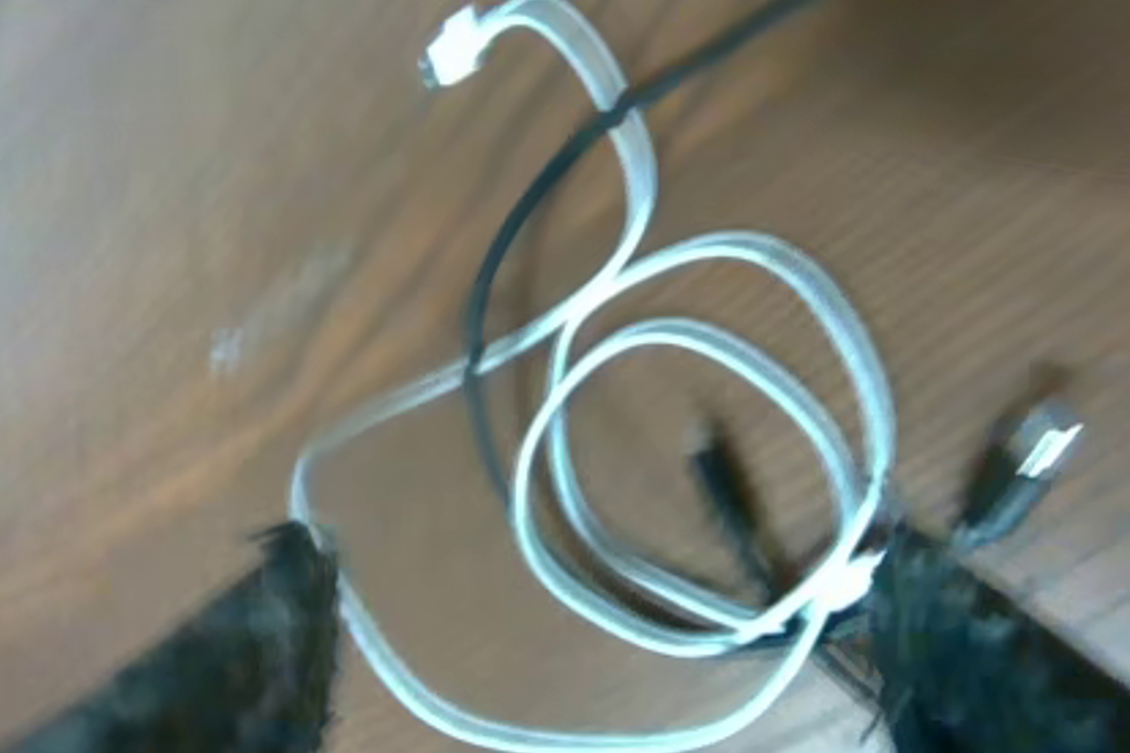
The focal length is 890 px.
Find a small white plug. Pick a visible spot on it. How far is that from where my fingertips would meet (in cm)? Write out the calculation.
Where the fingertips would meet: pixel (582, 615), depth ≈ 9.5 cm
Small white plug: pixel (448, 61), depth ≈ 28.5 cm
Forward = object depth - fingertip depth = 28.5 - 9.5 = 19.0 cm
Right of the fingertips ≈ -4.3 cm
Down from the fingertips ≈ -10.8 cm
Total distance = √(forward² + right² + down²) = √(19.0² + (-4.3)² + (-10.8)²) = 22.3 cm
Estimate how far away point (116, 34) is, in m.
0.383
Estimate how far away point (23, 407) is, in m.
0.408
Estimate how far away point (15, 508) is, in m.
0.408
